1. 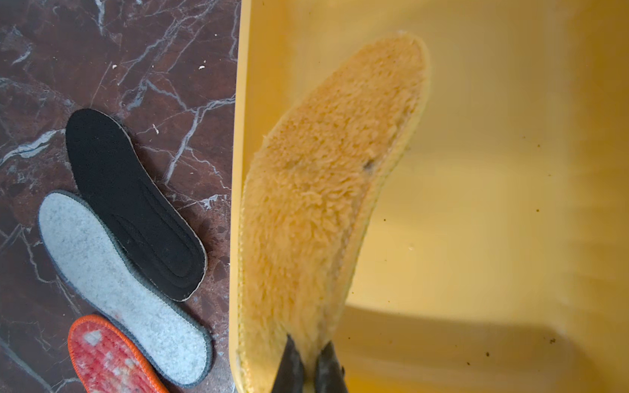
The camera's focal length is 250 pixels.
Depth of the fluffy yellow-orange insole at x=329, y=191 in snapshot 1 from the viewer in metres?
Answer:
~0.090 m
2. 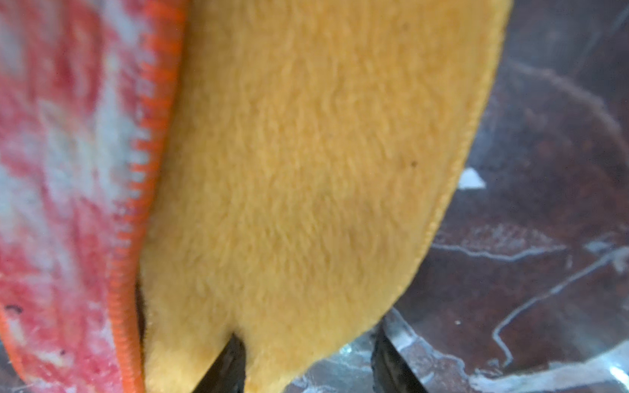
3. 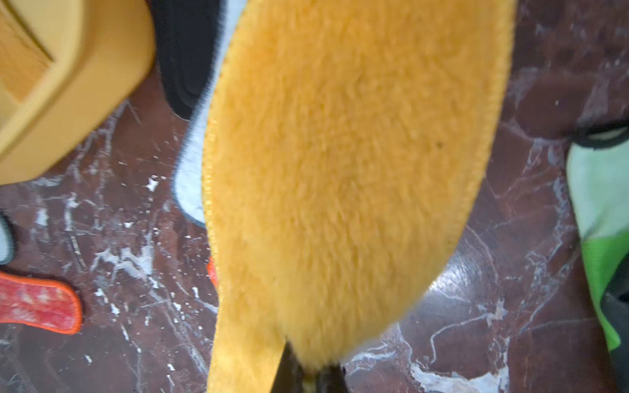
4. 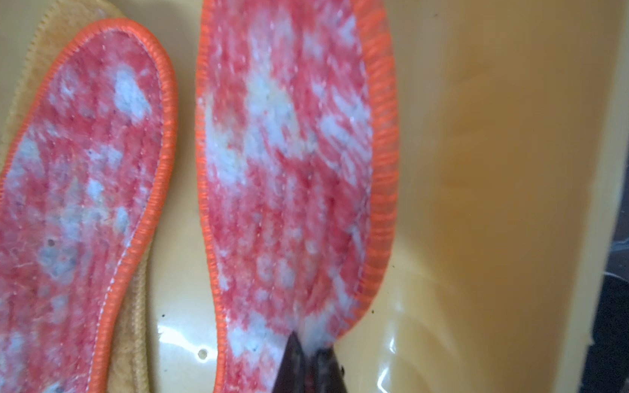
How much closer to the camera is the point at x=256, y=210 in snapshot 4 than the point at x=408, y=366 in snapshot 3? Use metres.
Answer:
0.114 m
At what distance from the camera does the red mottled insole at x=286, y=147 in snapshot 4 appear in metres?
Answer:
~0.068 m
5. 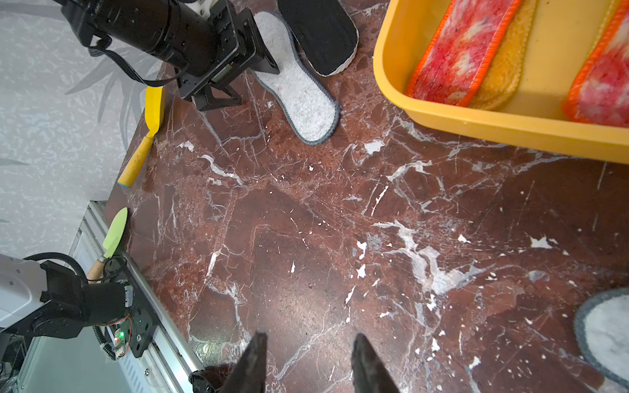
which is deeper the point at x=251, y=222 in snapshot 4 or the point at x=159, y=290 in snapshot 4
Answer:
the point at x=159, y=290 in snapshot 4
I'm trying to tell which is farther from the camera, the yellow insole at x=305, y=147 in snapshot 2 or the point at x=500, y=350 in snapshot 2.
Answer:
the point at x=500, y=350 in snapshot 2
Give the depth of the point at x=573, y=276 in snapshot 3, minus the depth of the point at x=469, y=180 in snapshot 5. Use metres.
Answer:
-0.063 m
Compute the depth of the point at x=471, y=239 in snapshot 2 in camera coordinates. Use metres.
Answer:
~0.073 m
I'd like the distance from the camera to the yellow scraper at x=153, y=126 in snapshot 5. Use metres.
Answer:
~0.505 m
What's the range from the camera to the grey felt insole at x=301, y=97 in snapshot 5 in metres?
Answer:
~0.331 m
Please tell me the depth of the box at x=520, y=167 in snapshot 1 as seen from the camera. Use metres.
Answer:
~0.201 m
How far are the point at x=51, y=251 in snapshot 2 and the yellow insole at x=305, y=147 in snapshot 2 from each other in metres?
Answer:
~0.075 m
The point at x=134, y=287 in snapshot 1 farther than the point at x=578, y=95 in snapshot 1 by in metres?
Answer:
~0.065 m
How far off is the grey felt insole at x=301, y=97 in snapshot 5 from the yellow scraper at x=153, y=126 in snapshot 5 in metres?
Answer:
~0.355 m
